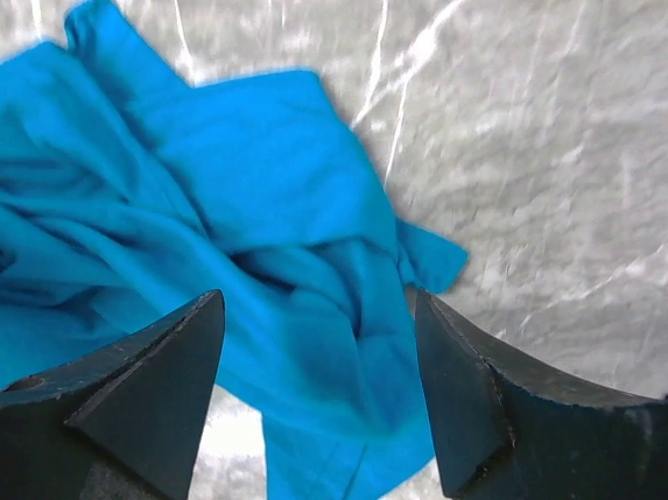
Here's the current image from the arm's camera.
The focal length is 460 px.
Depth order question: does point (366, 297) come after point (190, 145) going away from the camera? Answer in JSON.
Answer: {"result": false}
Can you estimate how far point (366, 297) is from point (105, 304) (millimetres)? Answer in JSON.
Answer: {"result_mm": 166}
Distance of point (22, 156) from the lens (millimetres)? Answer in JSON.
Answer: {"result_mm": 269}
How far into the scene is point (385, 19), counting from the camera (millimetres)? Answer in JSON.
Answer: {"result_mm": 270}
How far does point (105, 304) lie from the point of view of this shot (millimetres)? Answer in JSON.
Answer: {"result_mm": 278}
How far is point (37, 323) located from point (190, 145) (millimetres)? Answer in JSON.
Answer: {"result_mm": 150}
